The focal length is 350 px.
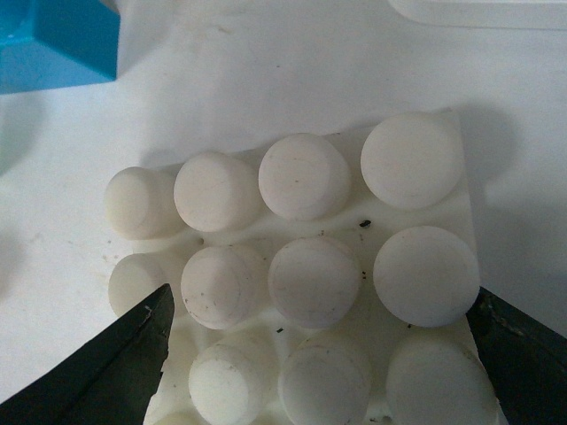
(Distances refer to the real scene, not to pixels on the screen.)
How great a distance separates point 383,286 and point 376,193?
24 mm

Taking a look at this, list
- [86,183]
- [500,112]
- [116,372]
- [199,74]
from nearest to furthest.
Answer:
[116,372], [500,112], [199,74], [86,183]

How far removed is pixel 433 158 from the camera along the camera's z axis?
0.085 meters

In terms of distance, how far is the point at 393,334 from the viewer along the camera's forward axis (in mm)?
99

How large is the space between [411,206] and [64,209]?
157 mm

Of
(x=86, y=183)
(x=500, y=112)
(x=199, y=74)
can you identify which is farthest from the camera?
(x=86, y=183)

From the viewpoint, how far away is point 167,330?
0.328ft

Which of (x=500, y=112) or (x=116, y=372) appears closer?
(x=116, y=372)

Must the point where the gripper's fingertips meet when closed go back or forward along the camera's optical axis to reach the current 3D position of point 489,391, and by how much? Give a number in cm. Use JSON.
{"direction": "back", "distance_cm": 2.1}

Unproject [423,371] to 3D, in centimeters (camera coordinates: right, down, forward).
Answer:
(3.3, 3.7, 8.4)

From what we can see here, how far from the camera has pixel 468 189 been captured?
0.331 feet

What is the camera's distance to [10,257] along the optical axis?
0.602 feet

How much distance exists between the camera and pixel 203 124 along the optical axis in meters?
0.135

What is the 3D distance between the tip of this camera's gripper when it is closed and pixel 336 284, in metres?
0.012

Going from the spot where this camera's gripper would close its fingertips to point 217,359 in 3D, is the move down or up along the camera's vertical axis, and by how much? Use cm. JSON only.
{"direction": "down", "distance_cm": 1.9}

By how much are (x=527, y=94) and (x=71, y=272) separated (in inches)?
7.46

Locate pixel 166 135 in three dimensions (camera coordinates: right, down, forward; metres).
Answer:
(-0.048, -0.033, 0.142)

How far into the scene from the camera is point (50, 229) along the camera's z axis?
0.559 ft

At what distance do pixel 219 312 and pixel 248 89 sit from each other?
0.078 meters

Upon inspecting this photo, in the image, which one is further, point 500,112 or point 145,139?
point 145,139

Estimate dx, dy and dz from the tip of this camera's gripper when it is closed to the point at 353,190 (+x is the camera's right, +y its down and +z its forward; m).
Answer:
(0.013, -0.030, 0.005)

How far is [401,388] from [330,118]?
0.081 m

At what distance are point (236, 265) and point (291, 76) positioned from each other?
0.219 feet

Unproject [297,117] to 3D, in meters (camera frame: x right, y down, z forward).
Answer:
(0.005, -0.034, 0.120)

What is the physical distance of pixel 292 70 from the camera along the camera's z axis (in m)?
0.120

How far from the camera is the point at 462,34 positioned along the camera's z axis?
10.2 cm
